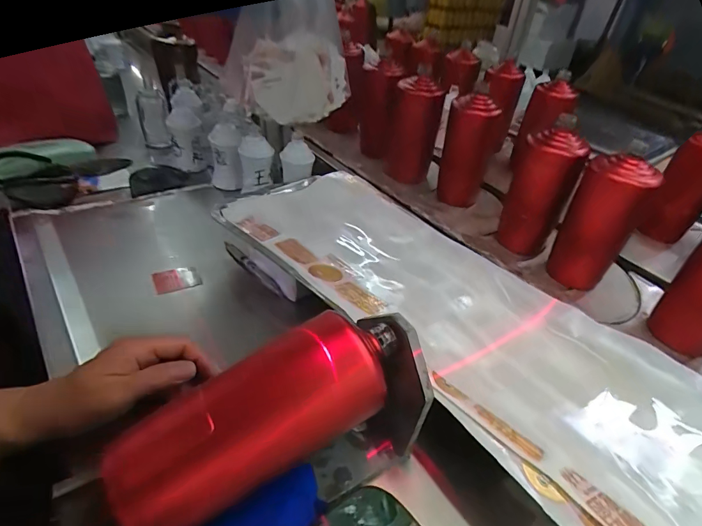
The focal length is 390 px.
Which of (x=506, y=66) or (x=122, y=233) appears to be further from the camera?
(x=506, y=66)

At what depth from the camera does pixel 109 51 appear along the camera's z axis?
96.7cm

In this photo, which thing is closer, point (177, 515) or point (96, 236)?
point (177, 515)

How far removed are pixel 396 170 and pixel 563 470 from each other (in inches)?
24.71

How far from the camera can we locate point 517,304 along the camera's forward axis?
0.44 meters

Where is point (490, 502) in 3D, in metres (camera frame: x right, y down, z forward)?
(0.123, 0.210, 0.328)

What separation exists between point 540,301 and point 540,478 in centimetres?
22.3

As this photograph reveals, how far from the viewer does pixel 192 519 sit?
0.24 m

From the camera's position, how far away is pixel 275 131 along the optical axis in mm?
660

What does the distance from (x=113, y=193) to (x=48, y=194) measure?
0.252 ft

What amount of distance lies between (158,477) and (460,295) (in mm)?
325

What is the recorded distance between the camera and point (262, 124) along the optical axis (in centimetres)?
64.6

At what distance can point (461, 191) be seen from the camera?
0.70m

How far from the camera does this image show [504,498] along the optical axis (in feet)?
1.06

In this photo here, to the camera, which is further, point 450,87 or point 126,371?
point 450,87

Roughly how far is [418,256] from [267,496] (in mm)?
320

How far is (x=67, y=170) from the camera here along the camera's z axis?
618mm

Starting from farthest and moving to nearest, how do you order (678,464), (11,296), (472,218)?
1. (11,296)
2. (472,218)
3. (678,464)

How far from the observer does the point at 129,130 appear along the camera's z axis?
81.8 centimetres

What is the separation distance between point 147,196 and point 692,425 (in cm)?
71.6

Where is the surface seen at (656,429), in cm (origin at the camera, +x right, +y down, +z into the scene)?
(26.7, 14.5, 31.6)

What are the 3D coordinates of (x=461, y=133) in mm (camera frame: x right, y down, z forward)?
(184, -213, 636)

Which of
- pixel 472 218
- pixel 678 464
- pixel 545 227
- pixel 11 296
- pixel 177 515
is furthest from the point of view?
pixel 11 296
